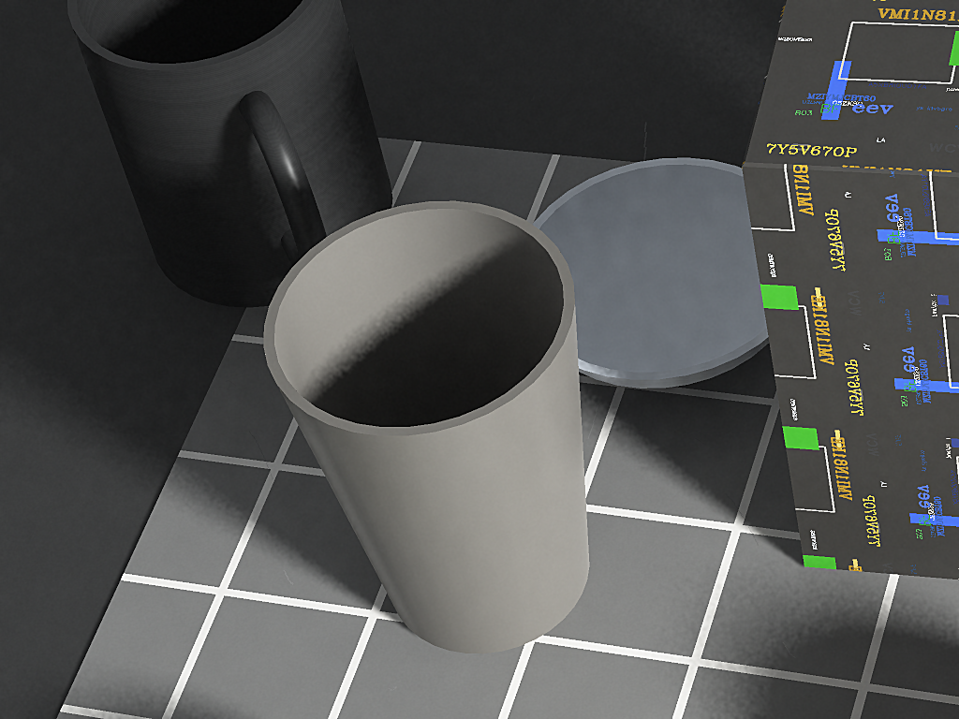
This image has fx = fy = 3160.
What is the distance between the surface at <171, 252> and the mug @ <234, 132>, measured point to point?
A) 30.6 cm
B) 65.0 cm
C) 6.8 cm
D) 14.4 cm
C
Estimate the real-world distance between the bowl @ <660, 271> and the surface at <635, 308>.
A) 3.0 cm
B) 5.4 cm
C) 1.7 cm
C
How far would I have to move to get from the cup @ <431, 354> to the surface at <369, 207> in a straight line?
A) 6.0 cm
B) 1.5 cm
C) 12.1 cm
D) 3.0 cm
C
Is the bowl @ <660, 271> more remote from the camera than the surface at <924, 31>?
A) Yes
B) No
A
Please report the distance between the lens and the mug @ <234, 132>.
A) 203.9 cm
B) 96.1 cm
B
please estimate depth for the cup @ <431, 354>
A) 90.7 cm
B) 689.3 cm
C) 178.3 cm
D) 350.6 cm
A
how far is it the surface at <588, 261> to the surface at <924, 31>
A) 34.2 cm
B) 20.9 cm
C) 56.0 cm
D) 12.7 cm
B
